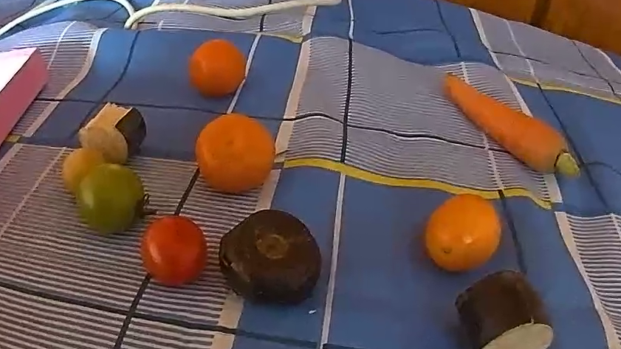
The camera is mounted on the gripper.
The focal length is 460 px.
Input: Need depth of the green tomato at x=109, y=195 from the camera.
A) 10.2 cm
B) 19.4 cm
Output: B)
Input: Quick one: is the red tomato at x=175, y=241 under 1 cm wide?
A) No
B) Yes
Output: A)
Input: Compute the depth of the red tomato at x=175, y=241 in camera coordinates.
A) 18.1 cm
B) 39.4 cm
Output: A)
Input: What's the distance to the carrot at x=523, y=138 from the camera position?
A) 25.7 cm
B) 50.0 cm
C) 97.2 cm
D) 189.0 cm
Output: A)
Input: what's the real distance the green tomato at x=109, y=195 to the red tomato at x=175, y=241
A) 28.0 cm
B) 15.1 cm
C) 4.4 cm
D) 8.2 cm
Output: C)
